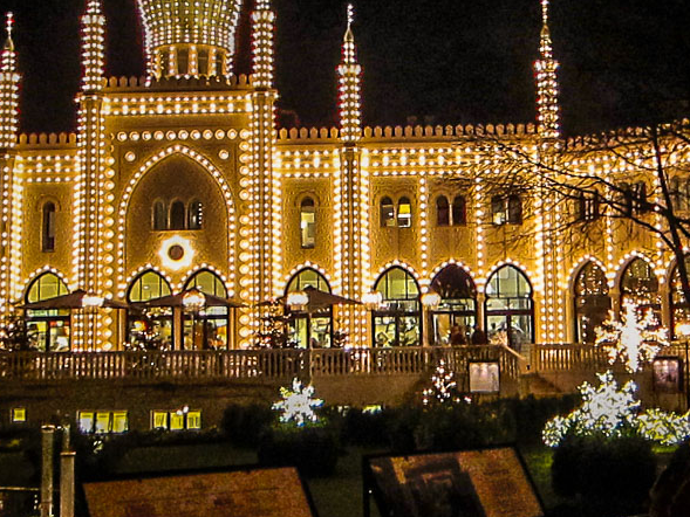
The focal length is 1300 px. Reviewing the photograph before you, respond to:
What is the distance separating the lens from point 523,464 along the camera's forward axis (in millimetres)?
13467

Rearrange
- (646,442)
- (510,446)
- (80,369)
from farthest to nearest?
(80,369) > (646,442) > (510,446)

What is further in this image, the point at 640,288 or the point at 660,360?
the point at 640,288

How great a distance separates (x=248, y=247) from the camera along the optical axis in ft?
152

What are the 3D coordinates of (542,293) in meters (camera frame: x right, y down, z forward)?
(7.06, 1.23, 46.40)

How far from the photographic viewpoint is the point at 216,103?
47319mm

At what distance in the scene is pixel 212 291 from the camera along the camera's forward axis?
1853 inches

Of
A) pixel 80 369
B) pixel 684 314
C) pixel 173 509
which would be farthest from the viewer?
pixel 684 314

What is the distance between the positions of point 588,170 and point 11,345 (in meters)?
20.3

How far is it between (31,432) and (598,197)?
13464 mm

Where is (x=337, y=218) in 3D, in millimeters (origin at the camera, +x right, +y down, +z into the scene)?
(-248, -1463, 47035)

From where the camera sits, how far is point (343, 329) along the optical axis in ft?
152

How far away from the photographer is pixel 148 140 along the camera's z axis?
4755 centimetres

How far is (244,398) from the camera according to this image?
34124 millimetres

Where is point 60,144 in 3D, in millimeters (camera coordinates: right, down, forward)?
(-10648, -4290, 49094)

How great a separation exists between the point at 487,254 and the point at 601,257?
413 cm

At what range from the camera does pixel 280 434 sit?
77.2 ft

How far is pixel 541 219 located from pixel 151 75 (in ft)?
50.5

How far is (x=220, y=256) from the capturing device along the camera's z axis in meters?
46.8

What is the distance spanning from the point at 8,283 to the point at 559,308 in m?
19.8

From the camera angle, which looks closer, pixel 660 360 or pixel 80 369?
pixel 660 360

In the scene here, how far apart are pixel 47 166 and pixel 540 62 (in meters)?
18.7
